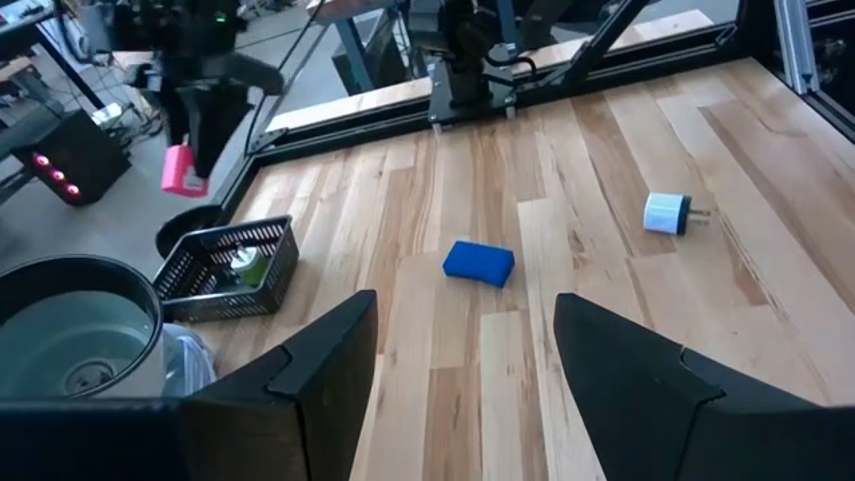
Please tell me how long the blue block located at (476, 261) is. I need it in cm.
6.3 centimeters.
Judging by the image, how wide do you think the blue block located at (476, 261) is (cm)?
3.4 centimeters.
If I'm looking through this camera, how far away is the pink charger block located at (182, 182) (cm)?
37.8 centimeters.
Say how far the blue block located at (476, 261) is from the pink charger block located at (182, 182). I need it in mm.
273 millimeters.
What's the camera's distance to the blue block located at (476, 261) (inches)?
16.2 inches.
